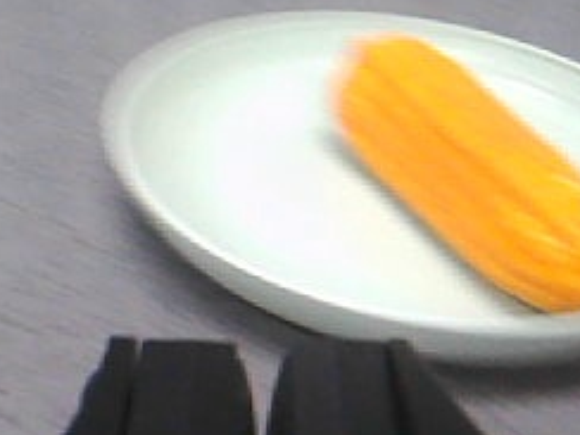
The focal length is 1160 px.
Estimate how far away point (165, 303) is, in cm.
33.6
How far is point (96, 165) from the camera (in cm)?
40.2
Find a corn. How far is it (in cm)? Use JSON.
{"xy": [500, 196], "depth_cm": 33.7}
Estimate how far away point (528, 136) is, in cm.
35.7
